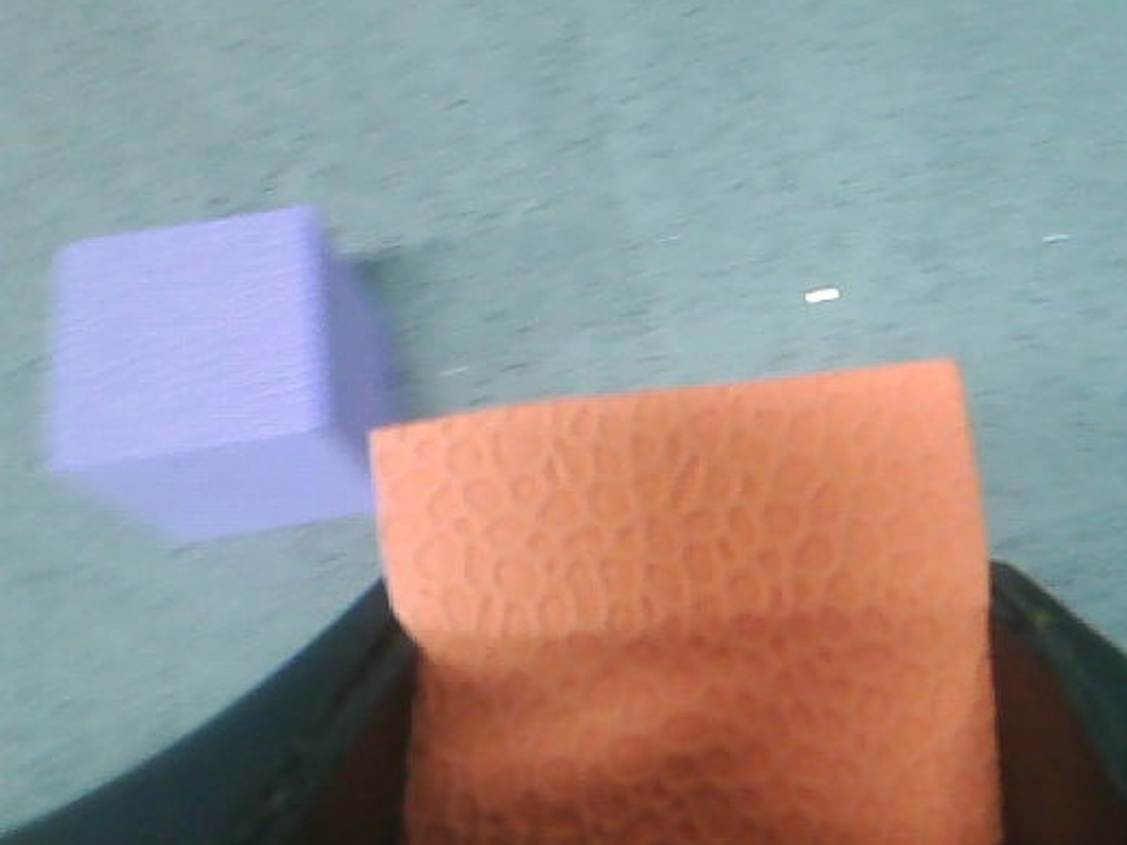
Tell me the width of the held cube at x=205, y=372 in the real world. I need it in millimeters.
87 millimeters
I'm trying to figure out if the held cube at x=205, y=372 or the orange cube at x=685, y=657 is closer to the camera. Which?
The orange cube
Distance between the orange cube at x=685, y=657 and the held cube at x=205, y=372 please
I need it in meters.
0.184 meters
